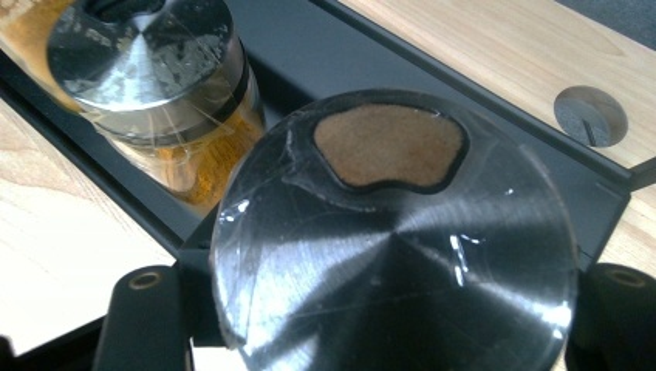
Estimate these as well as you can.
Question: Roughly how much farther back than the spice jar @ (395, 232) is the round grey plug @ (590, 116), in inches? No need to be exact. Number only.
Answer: 7

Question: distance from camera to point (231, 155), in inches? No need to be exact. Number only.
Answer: 5

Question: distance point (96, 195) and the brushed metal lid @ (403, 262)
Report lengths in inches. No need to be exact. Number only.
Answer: 9

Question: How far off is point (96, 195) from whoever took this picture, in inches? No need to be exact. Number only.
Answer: 8

